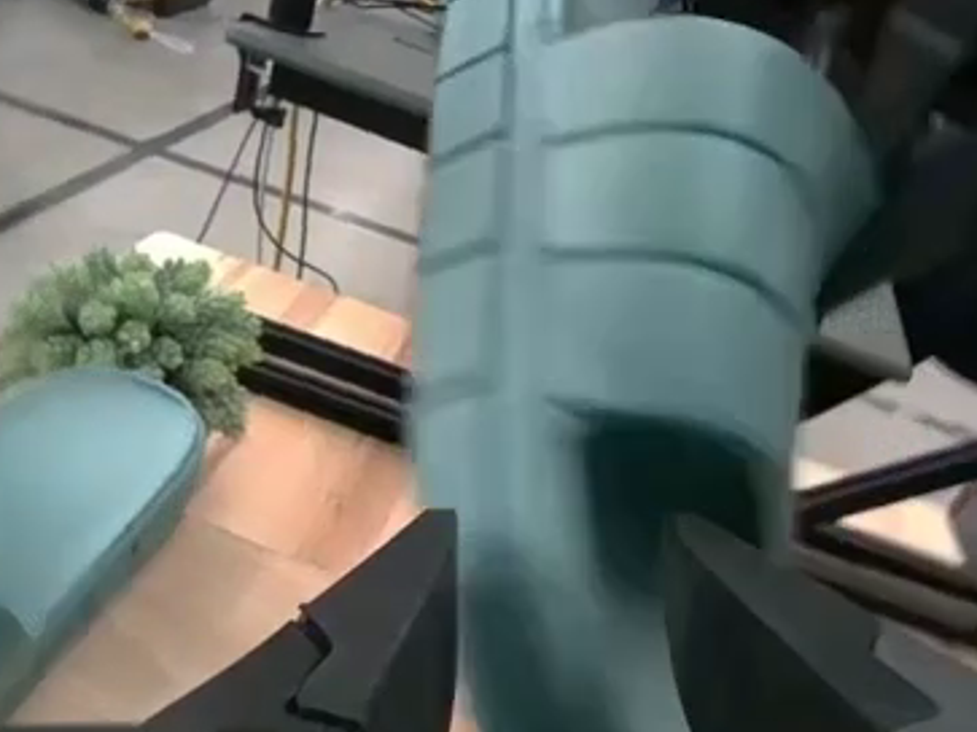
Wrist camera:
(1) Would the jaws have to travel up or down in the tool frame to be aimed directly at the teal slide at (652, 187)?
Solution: Go up.
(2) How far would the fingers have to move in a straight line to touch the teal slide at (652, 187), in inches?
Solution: It's 2.5 inches.
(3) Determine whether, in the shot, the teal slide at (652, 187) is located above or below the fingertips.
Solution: The teal slide at (652, 187) appears above the fingertips in the shot.
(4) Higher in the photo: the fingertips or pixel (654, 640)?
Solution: In the photo, the fingertips appear higher than pixel (654, 640).
